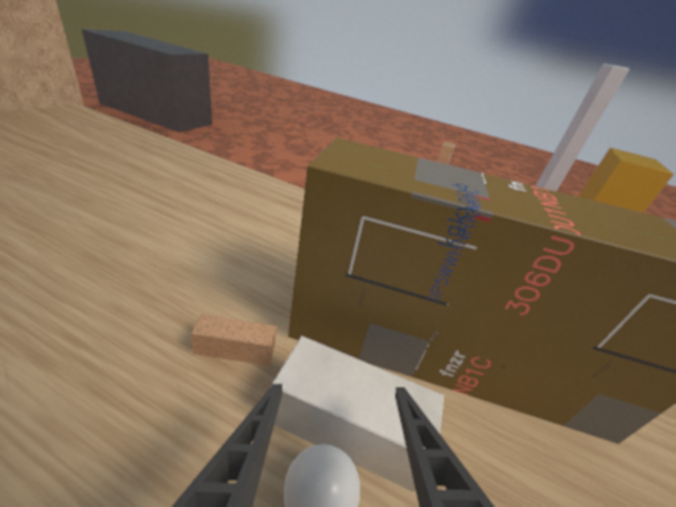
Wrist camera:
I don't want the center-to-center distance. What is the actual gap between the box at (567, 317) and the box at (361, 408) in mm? 28
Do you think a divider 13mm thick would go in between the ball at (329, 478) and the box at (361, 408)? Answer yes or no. No
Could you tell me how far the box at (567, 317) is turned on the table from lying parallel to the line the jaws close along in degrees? 13
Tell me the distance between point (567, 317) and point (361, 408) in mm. 133
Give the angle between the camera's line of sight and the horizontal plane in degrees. 35
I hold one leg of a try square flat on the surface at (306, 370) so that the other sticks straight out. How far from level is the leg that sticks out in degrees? 90
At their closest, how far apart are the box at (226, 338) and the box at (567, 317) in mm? 13
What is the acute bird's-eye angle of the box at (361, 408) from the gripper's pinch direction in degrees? 19
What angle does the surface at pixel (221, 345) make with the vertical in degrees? 1
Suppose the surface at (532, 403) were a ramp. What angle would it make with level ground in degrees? 90
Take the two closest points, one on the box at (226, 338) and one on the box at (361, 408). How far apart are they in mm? 20
